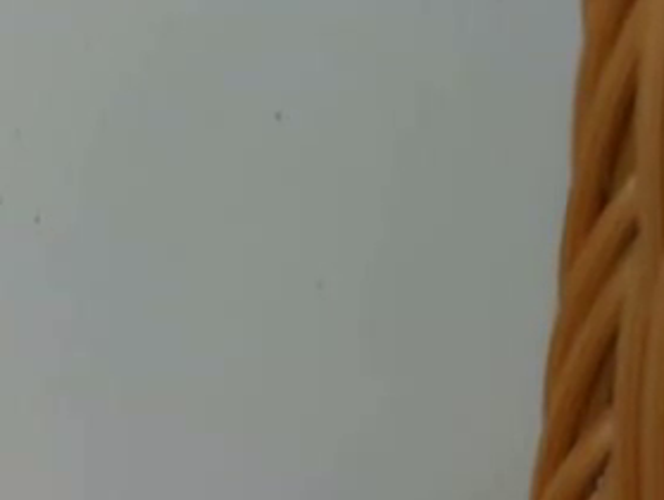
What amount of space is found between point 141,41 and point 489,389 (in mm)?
90

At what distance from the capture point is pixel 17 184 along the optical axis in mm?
225

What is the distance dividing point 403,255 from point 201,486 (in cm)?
5.3

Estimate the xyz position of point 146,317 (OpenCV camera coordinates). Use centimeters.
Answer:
(-3.1, 1.1, 23.9)

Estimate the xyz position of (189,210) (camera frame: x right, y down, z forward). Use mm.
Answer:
(-23, -6, 238)

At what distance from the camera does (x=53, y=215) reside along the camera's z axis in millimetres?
228

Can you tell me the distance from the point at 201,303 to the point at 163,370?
13mm

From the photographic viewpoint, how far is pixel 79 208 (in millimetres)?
230

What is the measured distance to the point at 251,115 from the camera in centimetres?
23.7

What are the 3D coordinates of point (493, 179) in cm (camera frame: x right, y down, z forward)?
(2.8, -1.2, 25.6)

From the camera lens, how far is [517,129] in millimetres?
255

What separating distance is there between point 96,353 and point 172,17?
2.19 inches

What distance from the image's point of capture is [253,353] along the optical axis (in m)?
0.250

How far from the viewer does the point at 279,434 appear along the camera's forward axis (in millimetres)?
255

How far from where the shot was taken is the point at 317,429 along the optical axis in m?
0.257

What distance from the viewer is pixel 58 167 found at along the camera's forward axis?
22.7 centimetres

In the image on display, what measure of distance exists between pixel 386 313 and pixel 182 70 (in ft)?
0.189
